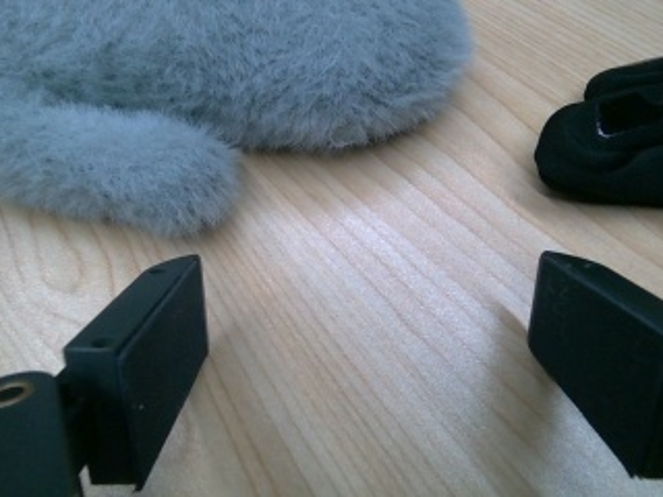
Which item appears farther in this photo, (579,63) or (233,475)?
(579,63)

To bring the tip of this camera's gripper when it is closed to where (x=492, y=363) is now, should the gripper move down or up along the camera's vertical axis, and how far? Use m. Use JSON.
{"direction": "down", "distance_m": 0.020}

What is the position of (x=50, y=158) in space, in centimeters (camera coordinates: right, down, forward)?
(-7.1, -2.3, 11.2)

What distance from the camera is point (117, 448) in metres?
0.061

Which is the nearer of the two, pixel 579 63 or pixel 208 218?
pixel 208 218

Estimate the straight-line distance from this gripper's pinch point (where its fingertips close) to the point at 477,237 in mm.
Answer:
32

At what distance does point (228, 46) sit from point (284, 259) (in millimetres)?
59

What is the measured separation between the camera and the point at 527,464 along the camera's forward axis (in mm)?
92

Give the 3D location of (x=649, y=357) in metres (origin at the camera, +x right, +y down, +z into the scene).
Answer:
(0.044, 0.015, 0.061)

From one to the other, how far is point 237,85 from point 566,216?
95 mm

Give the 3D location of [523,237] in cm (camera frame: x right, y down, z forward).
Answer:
(5.0, -0.3, 11.8)

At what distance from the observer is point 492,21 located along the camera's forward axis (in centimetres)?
16.3

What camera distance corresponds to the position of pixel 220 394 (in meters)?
0.098

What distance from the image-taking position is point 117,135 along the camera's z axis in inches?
4.53

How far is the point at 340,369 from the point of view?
10.1cm

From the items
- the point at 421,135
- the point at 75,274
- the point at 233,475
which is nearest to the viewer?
the point at 233,475

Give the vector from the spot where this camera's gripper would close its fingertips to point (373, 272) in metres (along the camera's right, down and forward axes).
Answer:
(0.003, 0.000, 0.001)

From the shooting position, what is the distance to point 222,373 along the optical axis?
0.330ft

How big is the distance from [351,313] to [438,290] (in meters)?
0.022

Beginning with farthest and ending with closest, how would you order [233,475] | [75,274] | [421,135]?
[421,135], [75,274], [233,475]

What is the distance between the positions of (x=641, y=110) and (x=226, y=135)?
0.111 meters

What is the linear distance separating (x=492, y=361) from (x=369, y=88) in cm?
7.5

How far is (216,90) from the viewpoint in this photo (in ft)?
0.396

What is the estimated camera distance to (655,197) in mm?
117

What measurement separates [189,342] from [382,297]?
0.158 ft

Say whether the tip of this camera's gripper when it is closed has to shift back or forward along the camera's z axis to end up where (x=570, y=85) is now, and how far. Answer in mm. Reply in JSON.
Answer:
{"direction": "forward", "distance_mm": 34}

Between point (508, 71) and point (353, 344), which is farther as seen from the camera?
point (508, 71)
